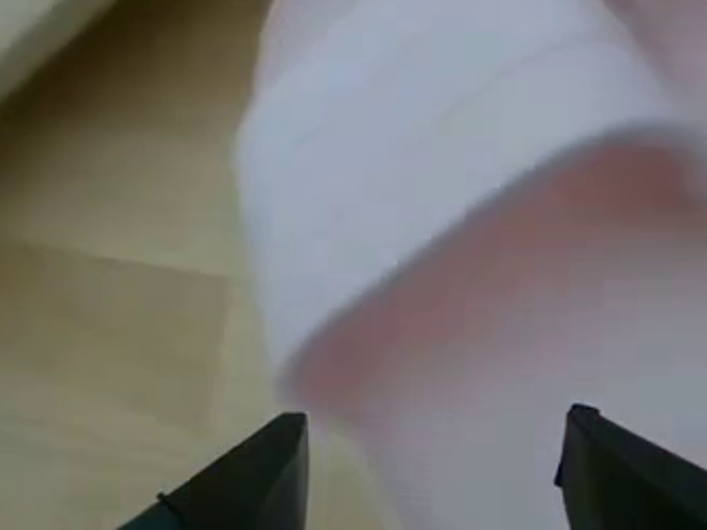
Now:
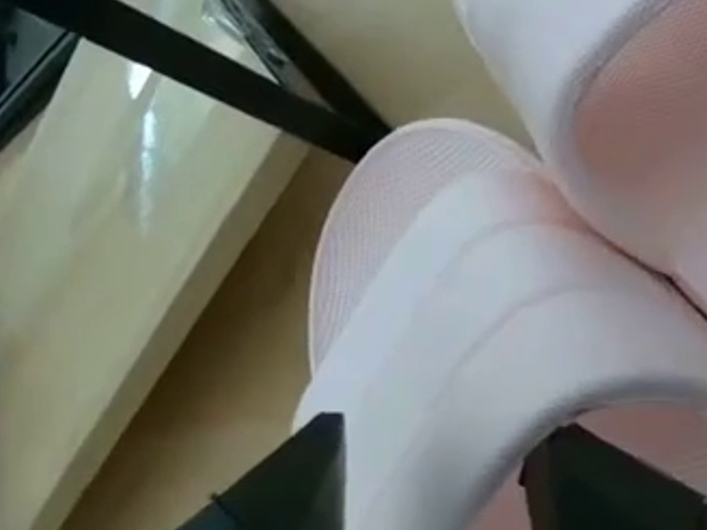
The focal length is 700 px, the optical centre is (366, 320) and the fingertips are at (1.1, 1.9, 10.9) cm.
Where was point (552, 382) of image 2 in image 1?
[579, 123]
